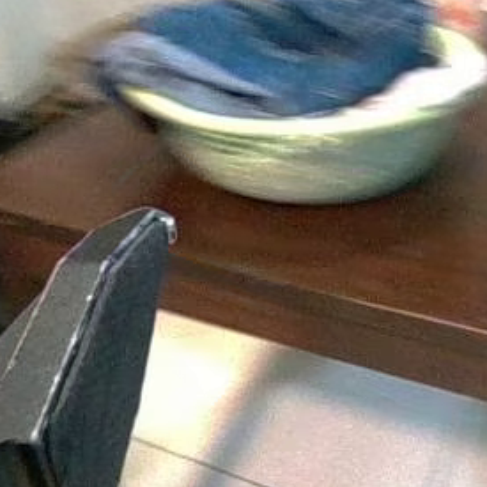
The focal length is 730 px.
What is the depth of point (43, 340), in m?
0.076
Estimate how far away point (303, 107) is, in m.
0.551
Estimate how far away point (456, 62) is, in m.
0.618
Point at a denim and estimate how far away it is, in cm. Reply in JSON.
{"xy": [300, 52], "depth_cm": 68.7}
